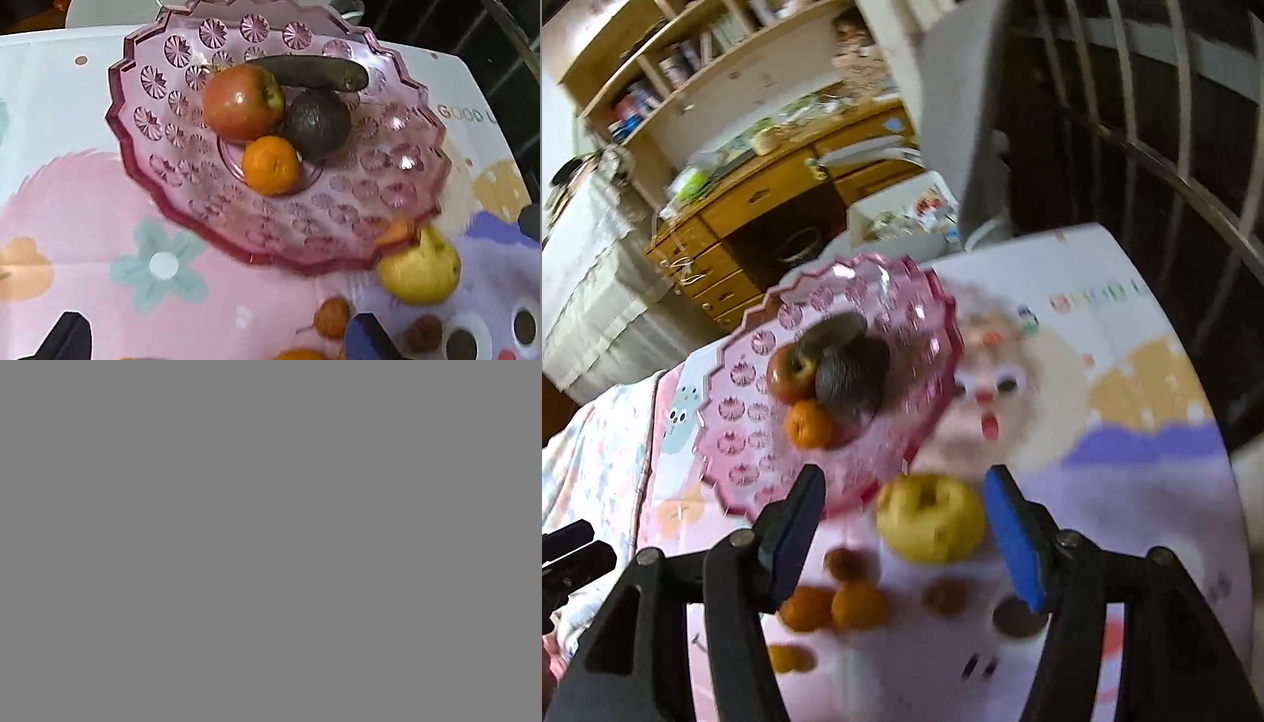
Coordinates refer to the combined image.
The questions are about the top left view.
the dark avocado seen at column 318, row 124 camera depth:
30.4 centimetres
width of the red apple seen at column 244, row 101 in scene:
6.6 centimetres
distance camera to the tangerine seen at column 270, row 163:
29.7 centimetres
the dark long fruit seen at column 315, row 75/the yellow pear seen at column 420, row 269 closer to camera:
the yellow pear
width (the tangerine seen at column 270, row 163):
4.5 centimetres
